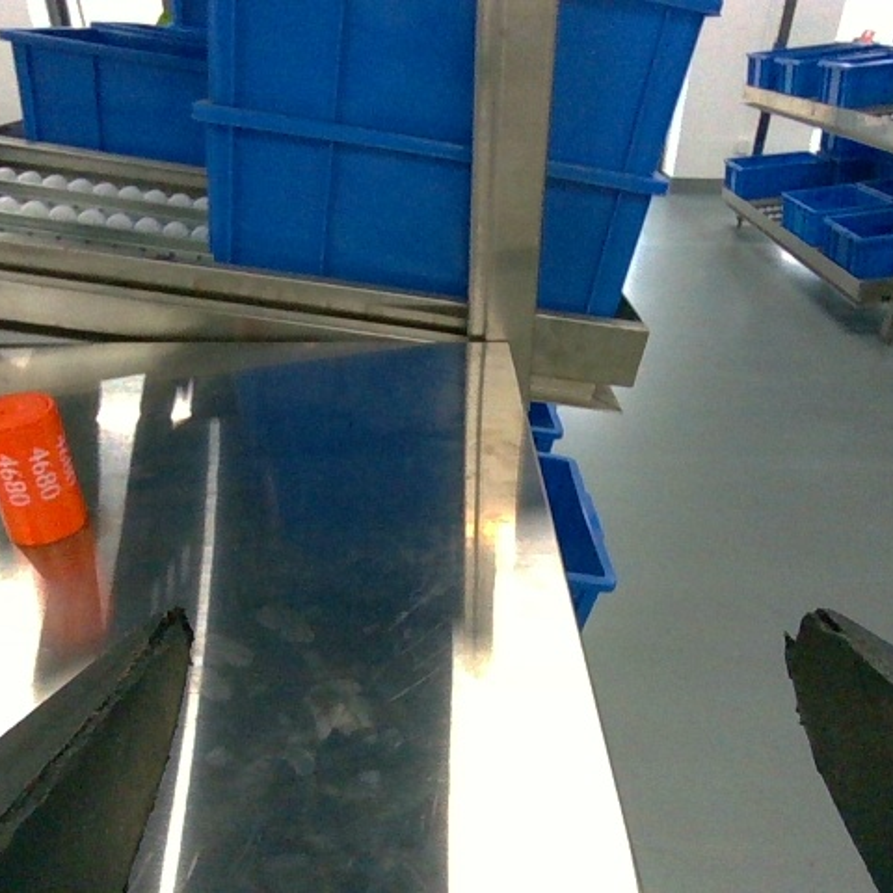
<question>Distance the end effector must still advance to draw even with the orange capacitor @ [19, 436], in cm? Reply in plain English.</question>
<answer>For the fingertips to be even with the orange capacitor @ [19, 436], the arm must advance 29.1 cm.</answer>
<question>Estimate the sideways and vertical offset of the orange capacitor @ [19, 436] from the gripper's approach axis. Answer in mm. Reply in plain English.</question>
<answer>Aligning the claw with the orange capacitor @ [19, 436] in the gripper frame takes 241 mm to the left and 128 mm down.</answer>
